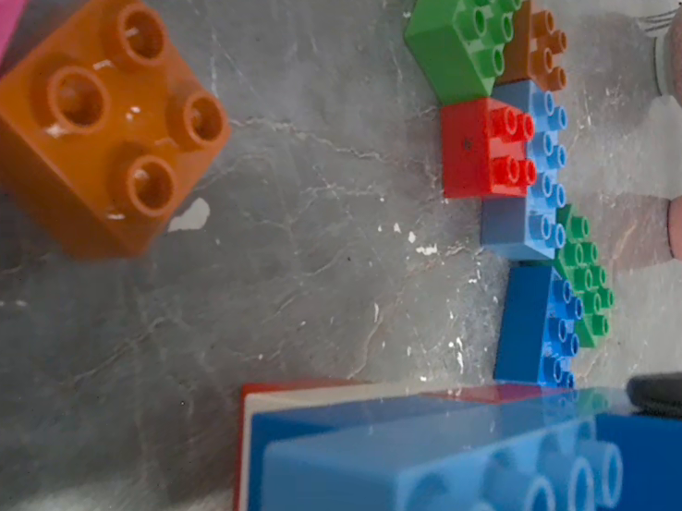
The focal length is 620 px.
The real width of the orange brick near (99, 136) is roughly 3.5 centimetres.
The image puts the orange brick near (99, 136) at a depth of 9.7 centimetres.
